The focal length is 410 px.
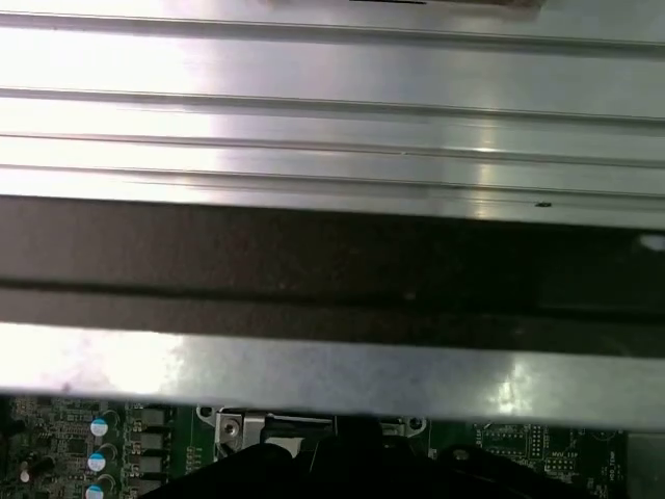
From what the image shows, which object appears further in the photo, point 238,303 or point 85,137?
point 85,137

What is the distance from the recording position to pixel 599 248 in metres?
0.038

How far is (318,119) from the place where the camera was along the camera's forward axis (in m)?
0.219

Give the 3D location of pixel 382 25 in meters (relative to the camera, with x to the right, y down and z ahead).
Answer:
(0.028, -0.120, 0.215)

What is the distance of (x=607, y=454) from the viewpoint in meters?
0.183

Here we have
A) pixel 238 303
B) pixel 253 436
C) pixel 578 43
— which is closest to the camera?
pixel 238 303

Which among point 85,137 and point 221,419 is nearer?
point 221,419

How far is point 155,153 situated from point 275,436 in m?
0.156

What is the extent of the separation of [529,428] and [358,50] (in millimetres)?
203

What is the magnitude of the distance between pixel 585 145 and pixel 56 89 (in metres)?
0.283

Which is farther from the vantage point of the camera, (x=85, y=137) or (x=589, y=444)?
(x=85, y=137)

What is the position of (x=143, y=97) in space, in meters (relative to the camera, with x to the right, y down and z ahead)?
(-0.099, -0.083, 0.218)

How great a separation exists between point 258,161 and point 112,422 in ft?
0.469

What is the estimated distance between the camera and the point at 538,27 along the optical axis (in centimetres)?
21.4

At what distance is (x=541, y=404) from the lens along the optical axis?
1.43 inches

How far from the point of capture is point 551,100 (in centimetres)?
21.7

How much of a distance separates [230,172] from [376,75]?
0.304ft

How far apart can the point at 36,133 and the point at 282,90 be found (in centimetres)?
13.4

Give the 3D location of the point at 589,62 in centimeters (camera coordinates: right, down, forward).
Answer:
(13.7, -10.1, 21.6)

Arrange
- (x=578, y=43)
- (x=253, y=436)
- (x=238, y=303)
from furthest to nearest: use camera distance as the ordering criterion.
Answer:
(x=578, y=43)
(x=253, y=436)
(x=238, y=303)

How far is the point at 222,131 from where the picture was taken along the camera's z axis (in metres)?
0.219

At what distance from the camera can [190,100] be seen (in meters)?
0.219

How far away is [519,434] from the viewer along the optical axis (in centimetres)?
18.4
